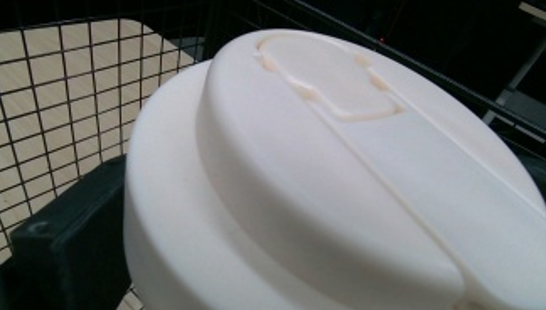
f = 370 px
- How far away does the lid seen at (337,145) sit from the point where this was shot? Use a full sentence.
- The camera sees the lid seen at (337,145) at a depth of 62 mm.
- Find the distance between the surface at (12,223) and the camera. Use a full sentence.
- Relative to the camera, the surface at (12,223) sits at a depth of 236 mm.
- I'd like the distance from the camera to the surface at (199,162). Use a full sentence.
- The z-distance from the camera to the surface at (199,162) is 65 mm.
- Compute the depth of the surface at (305,125) in camera coordinates. Use a full sentence.
- Judging by eye, the surface at (305,125) is 64 mm from the camera.
